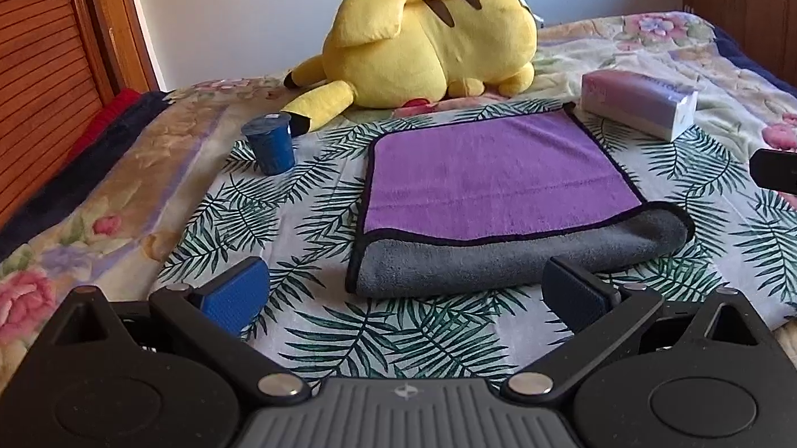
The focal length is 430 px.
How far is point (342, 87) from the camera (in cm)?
68.6
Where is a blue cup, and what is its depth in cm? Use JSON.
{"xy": [270, 139], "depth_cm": 51.5}
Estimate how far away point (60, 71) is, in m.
0.61
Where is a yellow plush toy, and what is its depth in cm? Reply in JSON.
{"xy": [433, 48], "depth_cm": 70.2}
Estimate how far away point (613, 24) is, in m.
0.96
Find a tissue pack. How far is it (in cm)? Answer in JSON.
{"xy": [640, 102], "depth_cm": 49.4}
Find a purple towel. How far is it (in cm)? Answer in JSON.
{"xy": [490, 180], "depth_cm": 45.1}
